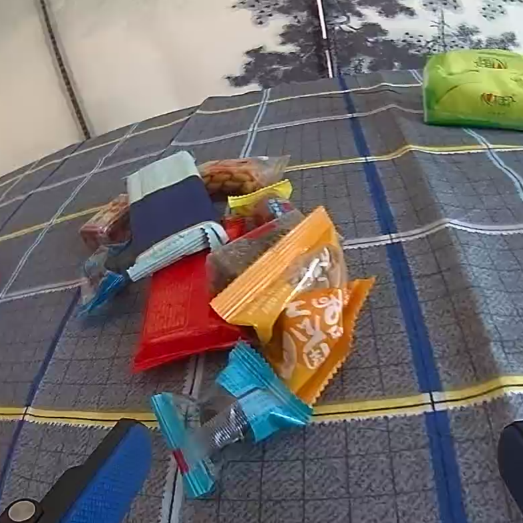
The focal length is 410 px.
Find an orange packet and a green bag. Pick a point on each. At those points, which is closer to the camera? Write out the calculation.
Orange packet: at (308, 345), depth ≈ 15.7 cm
Green bag: at (472, 86), depth ≈ 31.3 cm
Depths: 15.7 < 31.3
Closer to the camera: orange packet
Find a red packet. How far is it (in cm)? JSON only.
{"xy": [182, 324], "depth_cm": 19.2}
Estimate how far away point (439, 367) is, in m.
0.169
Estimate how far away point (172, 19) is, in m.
0.553
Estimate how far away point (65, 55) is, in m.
0.563
